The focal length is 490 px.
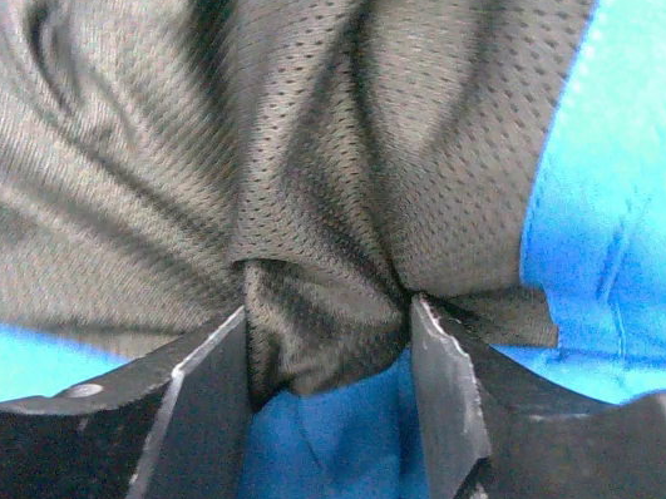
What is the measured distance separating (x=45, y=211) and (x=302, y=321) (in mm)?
93

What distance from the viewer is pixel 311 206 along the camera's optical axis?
0.13m

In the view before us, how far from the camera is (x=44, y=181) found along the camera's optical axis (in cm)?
16.1

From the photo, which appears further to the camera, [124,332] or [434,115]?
[124,332]

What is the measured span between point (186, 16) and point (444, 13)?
0.239ft

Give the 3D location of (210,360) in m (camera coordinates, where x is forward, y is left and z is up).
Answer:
(0.098, 0.024, -0.022)

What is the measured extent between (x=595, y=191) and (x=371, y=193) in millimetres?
55

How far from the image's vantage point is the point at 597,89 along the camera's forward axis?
0.302ft

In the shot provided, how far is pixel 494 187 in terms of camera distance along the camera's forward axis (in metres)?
0.11

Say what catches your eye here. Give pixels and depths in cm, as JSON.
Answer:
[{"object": "jacket", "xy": [334, 131], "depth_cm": 12.8}]

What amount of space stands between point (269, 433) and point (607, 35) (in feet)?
0.41

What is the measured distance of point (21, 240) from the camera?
165 mm

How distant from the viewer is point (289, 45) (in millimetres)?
116

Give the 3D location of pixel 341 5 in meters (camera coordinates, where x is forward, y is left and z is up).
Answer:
(0.109, -0.002, 0.054)

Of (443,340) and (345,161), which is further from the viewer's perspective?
(345,161)

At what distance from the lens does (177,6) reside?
0.14 metres

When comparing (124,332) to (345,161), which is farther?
(124,332)

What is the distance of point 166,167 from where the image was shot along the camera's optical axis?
5.90 inches
